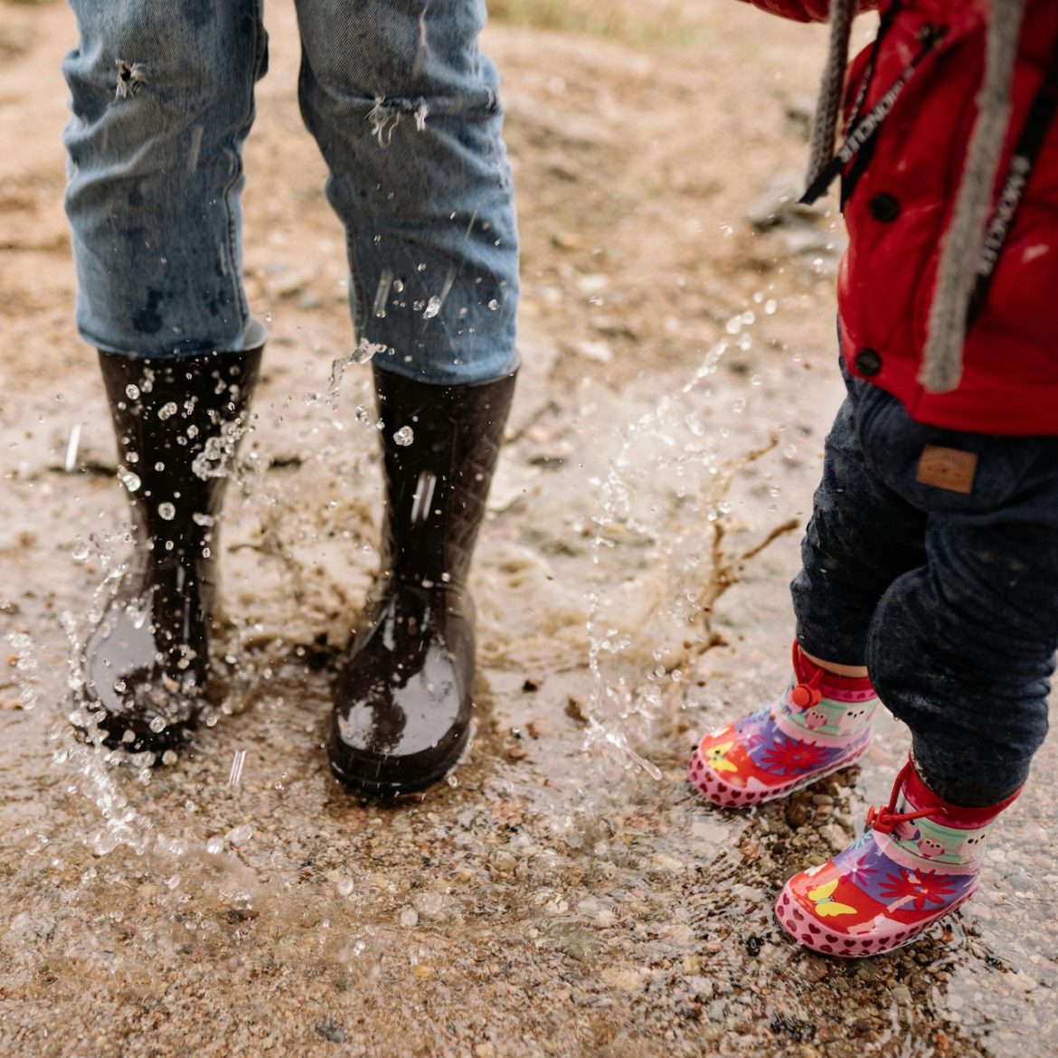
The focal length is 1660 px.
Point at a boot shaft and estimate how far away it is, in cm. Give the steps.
Position in the image: (437, 472)
Opposite edges: (420, 584), (448, 387)
Apparent size = sqrt((448 - 420)^2 + (584 - 387)^2) = 199 px
Physical size: about 15.2 cm
Distance from the camera = focal length * physical size / apparent size = 1660 * 15.2 / 199 = 126.8 cm
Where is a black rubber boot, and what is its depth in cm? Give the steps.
Position in the image: (420, 589)
Opposite edges: (388, 795), (452, 388)
Apparent size = sqrt((452 - 388)^2 + (795 - 388)^2) = 412 px
Physical size: about 31.5 cm
Distance from the camera = focal length * physical size / apparent size = 1660 * 31.5 / 412 = 126.9 cm
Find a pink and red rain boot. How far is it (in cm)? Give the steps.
Position in the image: (890, 875)
Opposite edges: (795, 939), (1019, 790)
Apparent size = sqrt((1019 - 795)^2 + (939 - 790)^2) = 269 px
Physical size: about 18.0 cm
Distance from the camera = focal length * physical size / apparent size = 1660 * 18.0 / 269 = 111.1 cm
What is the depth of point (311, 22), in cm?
110.5
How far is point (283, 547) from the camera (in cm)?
143.8
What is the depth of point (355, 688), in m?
1.277
